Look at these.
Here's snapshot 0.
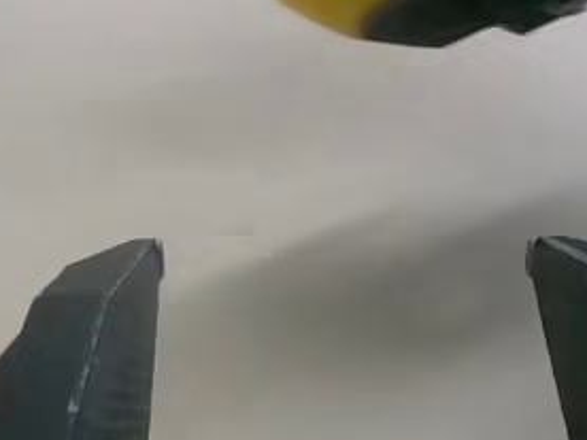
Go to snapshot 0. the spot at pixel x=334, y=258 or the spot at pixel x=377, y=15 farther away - The spot at pixel x=334, y=258.
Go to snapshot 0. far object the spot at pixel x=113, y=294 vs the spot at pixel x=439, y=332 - The spot at pixel x=439, y=332.
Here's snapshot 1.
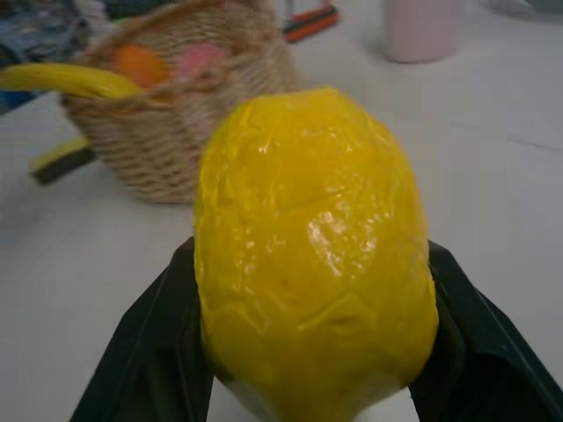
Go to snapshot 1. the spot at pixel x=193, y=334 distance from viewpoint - 0.06 metres.
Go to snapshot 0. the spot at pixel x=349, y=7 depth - 0.29 metres.
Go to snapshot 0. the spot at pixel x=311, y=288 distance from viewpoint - 0.34 metres.
